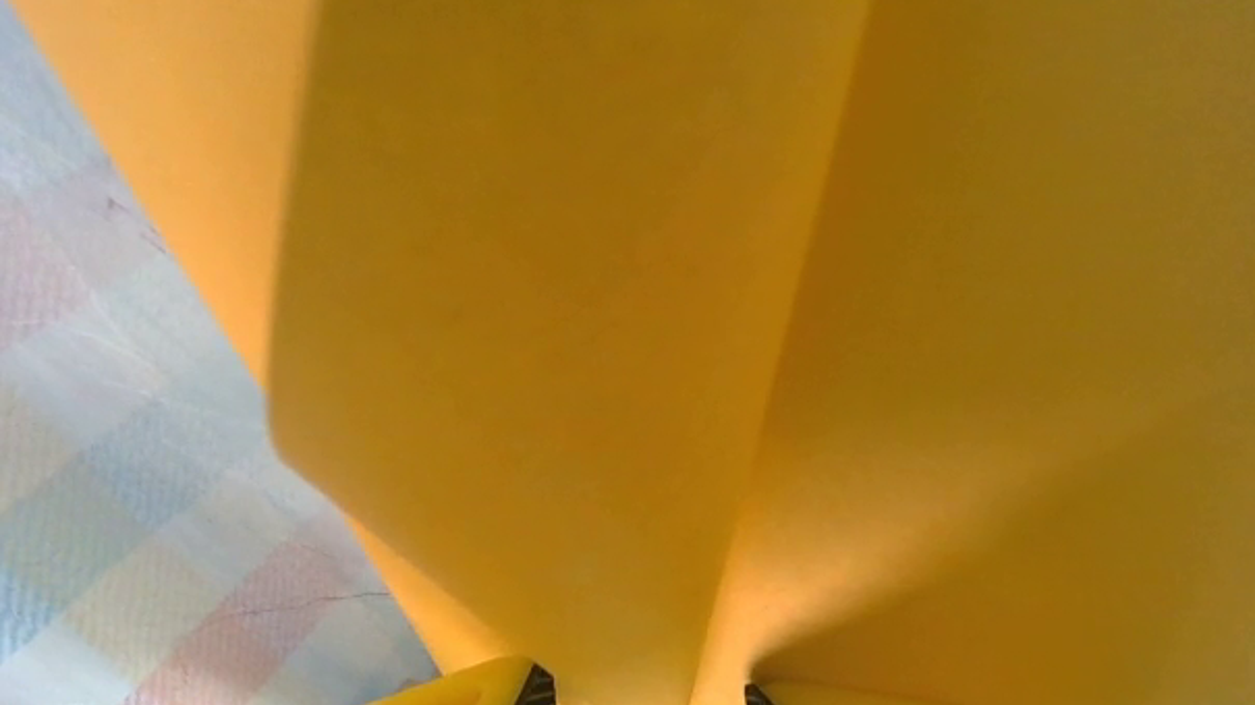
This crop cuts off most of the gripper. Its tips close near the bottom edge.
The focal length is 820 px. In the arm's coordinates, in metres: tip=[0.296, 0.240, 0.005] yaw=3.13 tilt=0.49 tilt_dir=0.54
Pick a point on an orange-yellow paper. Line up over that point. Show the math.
Orange-yellow paper: pixel (803, 283)
Going straight down, the gripper lands at: (667, 696)
Error right in the picture ≈ 0.009 m
Error up in the picture ≈ 0.057 m
Picture right, in the arm's axes = (cos(yaw), sin(yaw)) = (cos(3.13), sin(3.13)) = (-1.000, 0.012)
Picture up, in the arm's axes = (-sin(yaw), cos(yaw)) = (-0.012, -1.000)
Move = error right * picture right + error up * picture up = 0.009 * (-1.000, 0.012) + 0.057 * (-0.012, -1.000) = (-0.010, -0.057) m
New position = tip + move = (0.296, 0.240) + (-0.010, -0.057) = (0.286, 0.183) m
Length of the move = sqrt((-0.010)^2 + (-0.057)^2) = 0.058 m
Lined up before moving (within 0.02 m)? 0.058 >= 0.02, so no
